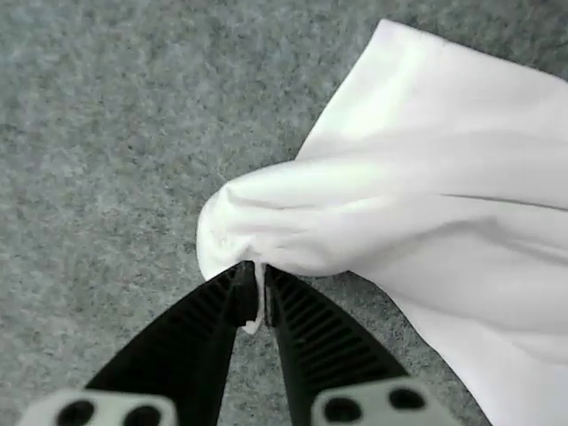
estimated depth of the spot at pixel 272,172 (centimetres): 13.1
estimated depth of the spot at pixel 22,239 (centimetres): 14.9
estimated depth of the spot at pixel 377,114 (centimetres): 12.6
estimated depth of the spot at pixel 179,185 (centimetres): 13.9
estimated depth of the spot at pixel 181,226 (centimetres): 14.4
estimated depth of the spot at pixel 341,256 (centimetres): 13.5
